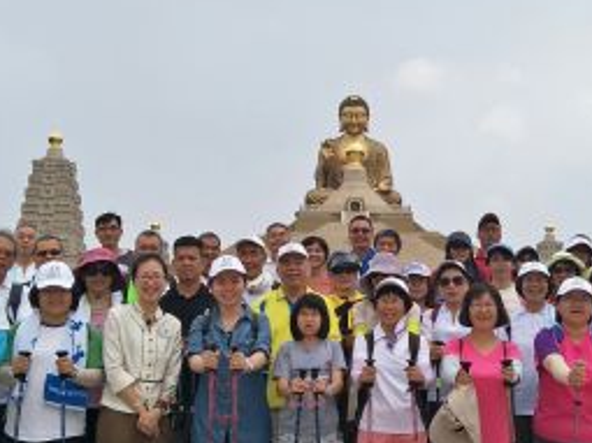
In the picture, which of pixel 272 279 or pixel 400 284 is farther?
pixel 272 279

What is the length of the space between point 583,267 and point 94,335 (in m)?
3.77

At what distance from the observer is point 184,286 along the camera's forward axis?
6.89 meters

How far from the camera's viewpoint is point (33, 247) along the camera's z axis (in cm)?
858

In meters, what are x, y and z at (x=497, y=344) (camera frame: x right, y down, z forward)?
(1.18, 0.72, 6.06)

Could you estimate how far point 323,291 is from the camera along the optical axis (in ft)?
26.3

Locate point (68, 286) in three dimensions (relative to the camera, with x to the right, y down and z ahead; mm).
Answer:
(-1318, 382, 6277)

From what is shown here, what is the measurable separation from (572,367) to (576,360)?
4.6 inches

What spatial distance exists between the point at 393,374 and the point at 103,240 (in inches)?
152

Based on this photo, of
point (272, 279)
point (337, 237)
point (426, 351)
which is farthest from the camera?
point (337, 237)

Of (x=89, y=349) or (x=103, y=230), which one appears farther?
(x=103, y=230)

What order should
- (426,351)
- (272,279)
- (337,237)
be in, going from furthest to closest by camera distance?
(337,237), (272,279), (426,351)

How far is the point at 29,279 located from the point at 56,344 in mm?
1482

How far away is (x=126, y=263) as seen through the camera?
876 cm

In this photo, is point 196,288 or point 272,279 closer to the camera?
point 196,288

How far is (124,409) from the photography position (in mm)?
6109

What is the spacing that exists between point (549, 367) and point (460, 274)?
998mm

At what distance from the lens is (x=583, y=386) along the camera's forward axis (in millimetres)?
5898

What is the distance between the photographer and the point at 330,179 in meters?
22.4

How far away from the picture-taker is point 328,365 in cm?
609

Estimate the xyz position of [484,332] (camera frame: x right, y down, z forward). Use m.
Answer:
(1.10, 0.65, 6.08)

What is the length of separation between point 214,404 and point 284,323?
0.75 metres

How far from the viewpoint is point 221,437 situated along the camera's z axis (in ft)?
19.9
